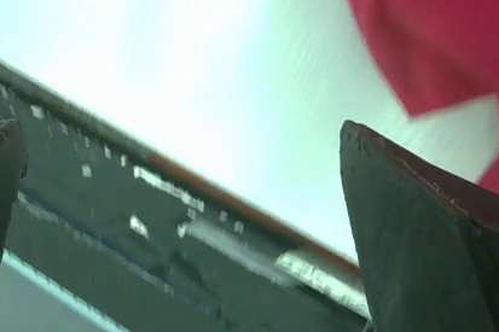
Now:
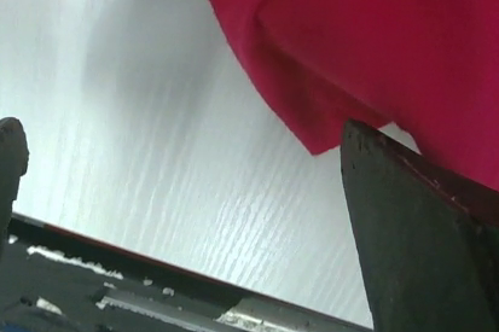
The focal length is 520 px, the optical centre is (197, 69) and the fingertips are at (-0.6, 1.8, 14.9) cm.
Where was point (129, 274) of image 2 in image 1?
[210, 204]
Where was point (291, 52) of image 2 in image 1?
[409, 27]
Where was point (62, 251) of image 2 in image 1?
[160, 174]
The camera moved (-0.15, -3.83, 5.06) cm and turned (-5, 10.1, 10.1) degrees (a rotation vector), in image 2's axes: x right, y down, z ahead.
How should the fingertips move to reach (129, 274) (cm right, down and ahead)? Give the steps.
Match in image 1: (210, 204)
Lens distortion: small
With the camera's turn undone = (210, 204) rotated by (5, -10.1, -10.1) degrees = (138, 161)
Disparity in y = 161 - 274 = -113 px
Pixels from centre = 161 - 69 = 92 px
Depth = (focal length × move down - pixels from centre × move ahead) / disparity = (520 × (-3.83) - 92 × 5.06) / (-113) = (-1991.6 - 465.52) / (-113) = -2457.12 / (-113) = 21.7 cm
Right of the camera = (x - centre x) × depth / focal length = (129 - 197) × 21.7 / 520 = -2.8 cm
Down from the camera = (y - centre y) × depth / focal length = (274 - 69) × 21.7 / 520 = 8.6 cm
From the fingertips = (right, down, depth) - fingertips = (-2.8, 8.6, 21.7) - (-0.6, 1.8, 14.9) = (-2.2, 6.8, 6.8) cm
Between the fingers? no
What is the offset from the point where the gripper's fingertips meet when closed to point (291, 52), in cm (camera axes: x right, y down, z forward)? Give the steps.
Match in image 1: (409, 27)
Lens distortion: small
With the camera's turn undone = (409, 27) rotated by (5, -10.1, -10.1) degrees = (297, -43)
Disparity in y = -43 - 52 = -95 px
Pixels from centre = -43 - 69 = -112 px
Depth = (focal length × move down - pixels from centre × move ahead) / disparity = (520 × (-3.83) - (-112) × 5.06) / (-95) = (-1991.6 - (-566.72)) / (-95) = -1424.88 / (-95) = 15.0 cm
Right of the camera = (x - centre x) × depth / focal length = (291 - 197) × 15.0 / 520 = 2.7 cm
Down from the camera = (y - centre y) × depth / focal length = (52 - 69) × 15.0 / 520 = -0.5 cm
From the fingertips = (right, down, depth) - fingertips = (2.7, -0.5, 15.0) - (-0.6, 1.8, 14.9) = (3.3, -2.3, 0.1) cm
Between the fingers? no
